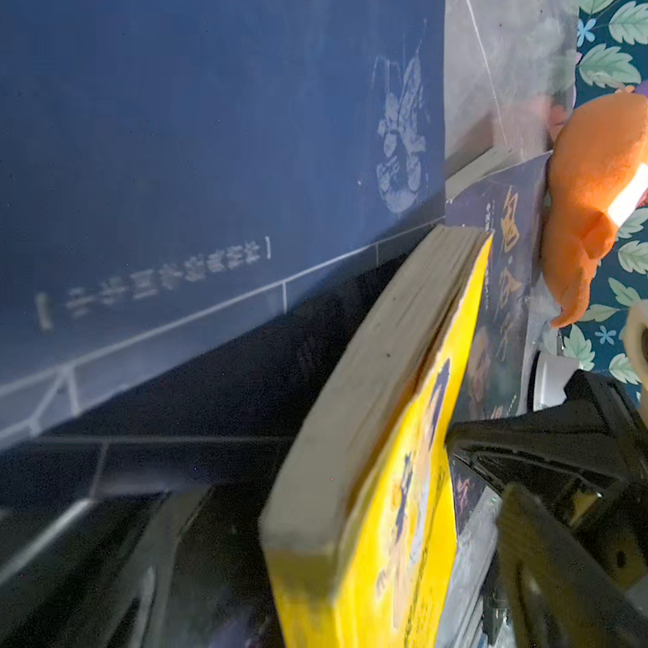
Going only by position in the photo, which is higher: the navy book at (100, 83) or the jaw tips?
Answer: the navy book at (100, 83)
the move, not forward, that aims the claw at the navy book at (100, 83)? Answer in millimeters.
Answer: left 36 mm, then up 81 mm
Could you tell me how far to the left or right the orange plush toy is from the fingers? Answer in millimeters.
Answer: right 260 mm
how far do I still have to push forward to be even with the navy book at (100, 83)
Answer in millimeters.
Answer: 10 mm
